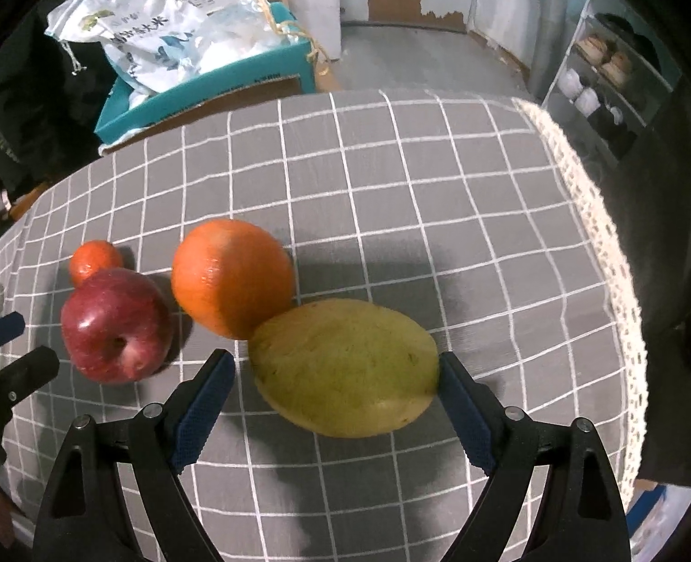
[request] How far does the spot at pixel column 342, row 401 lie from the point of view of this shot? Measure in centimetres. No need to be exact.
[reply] 9cm
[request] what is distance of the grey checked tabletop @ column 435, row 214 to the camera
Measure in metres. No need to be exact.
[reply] 0.17m
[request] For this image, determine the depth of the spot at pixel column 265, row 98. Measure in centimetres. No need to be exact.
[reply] 34cm
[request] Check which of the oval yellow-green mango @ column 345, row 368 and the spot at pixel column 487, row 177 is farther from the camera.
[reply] the spot at pixel column 487, row 177
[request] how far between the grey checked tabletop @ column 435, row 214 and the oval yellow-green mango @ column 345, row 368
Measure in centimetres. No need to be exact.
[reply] 12cm
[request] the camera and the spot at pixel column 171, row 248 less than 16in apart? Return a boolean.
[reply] true
